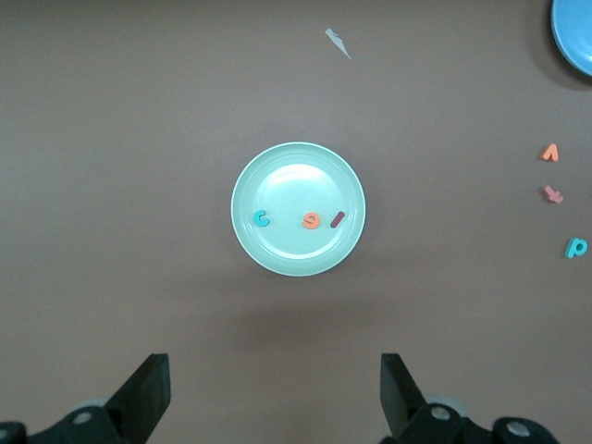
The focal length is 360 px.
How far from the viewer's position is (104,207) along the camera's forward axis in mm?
551

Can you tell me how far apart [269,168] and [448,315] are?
363mm

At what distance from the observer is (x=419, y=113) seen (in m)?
0.537

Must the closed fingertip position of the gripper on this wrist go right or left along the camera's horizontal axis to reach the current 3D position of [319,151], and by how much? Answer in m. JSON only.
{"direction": "right", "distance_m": 0.040}

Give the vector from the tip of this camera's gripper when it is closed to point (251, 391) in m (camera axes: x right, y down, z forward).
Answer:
(-0.067, 0.207, 0.415)

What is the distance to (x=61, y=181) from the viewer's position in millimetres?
547

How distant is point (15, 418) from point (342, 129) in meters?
0.702

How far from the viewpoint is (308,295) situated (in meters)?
0.564

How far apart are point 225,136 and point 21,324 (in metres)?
0.444

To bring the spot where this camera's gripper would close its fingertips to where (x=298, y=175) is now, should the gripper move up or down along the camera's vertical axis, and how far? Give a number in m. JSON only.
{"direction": "up", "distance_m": 0.139}

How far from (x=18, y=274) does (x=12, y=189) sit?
134mm

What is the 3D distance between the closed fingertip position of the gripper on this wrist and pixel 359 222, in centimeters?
38.5

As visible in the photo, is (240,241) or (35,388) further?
(35,388)

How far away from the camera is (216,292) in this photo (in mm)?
564

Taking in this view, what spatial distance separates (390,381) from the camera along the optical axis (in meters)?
0.133

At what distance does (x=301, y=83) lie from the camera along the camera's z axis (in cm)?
53.3

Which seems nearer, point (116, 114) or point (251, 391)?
point (116, 114)

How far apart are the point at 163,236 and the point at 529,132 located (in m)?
0.583

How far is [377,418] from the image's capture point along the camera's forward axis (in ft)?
1.914

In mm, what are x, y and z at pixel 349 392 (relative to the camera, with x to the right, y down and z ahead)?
(82, 270, 579)

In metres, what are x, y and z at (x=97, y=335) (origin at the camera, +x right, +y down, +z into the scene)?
(-0.323, 0.175, 0.571)

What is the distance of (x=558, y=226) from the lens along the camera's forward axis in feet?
1.817

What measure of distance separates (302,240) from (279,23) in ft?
1.063

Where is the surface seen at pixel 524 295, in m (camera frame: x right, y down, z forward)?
(0.359, 0.110, 0.564)
